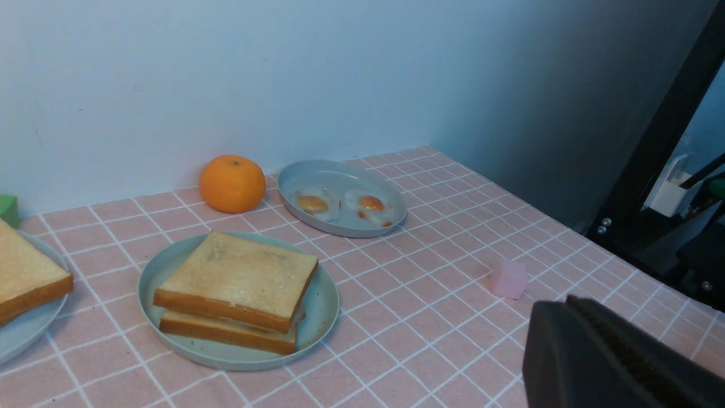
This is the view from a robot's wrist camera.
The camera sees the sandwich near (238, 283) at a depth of 0.457 meters.
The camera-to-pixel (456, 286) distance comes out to 0.626 meters.
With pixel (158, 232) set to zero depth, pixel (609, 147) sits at 1.274 meters.
